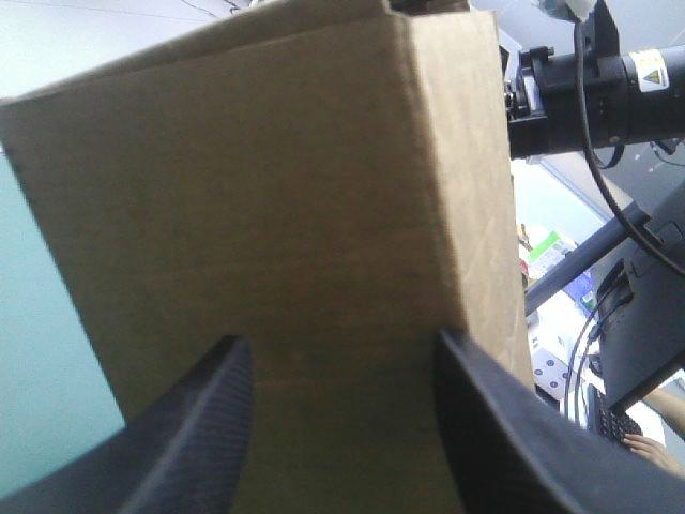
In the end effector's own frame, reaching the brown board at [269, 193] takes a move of 1.6 centimetres left, 4.0 centimetres up and 0.7 centimetres forward.
